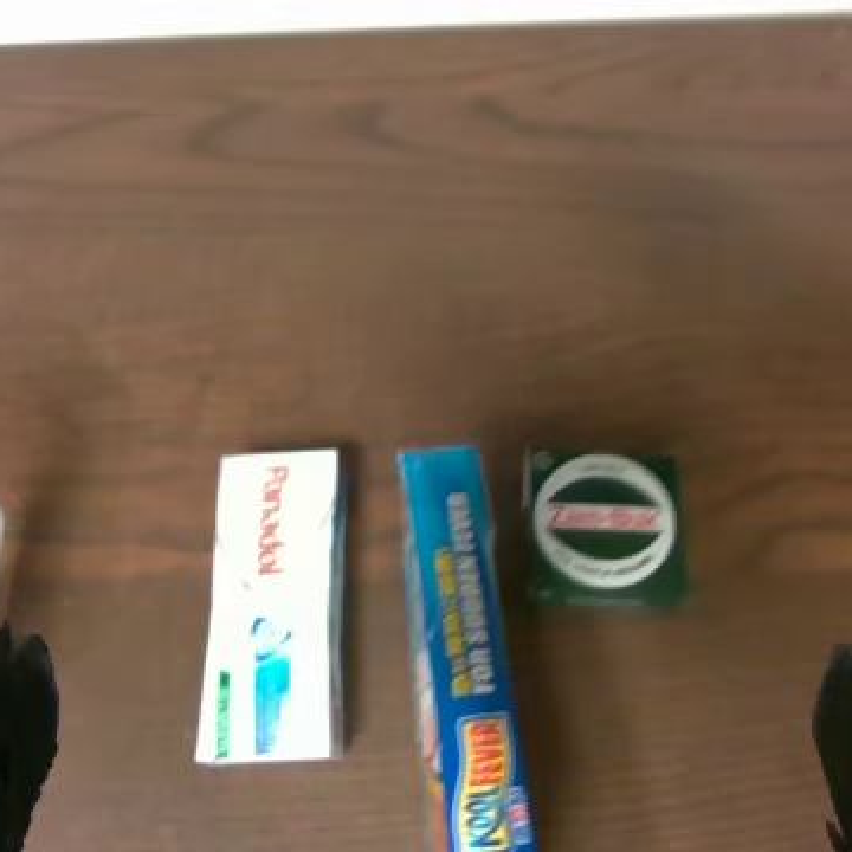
Operator: whats the distance gripper tips -> the slim blue box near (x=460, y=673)
[1] 4.7 centimetres [2] 12.2 centimetres [3] 7.6 centimetres
Robot: 2
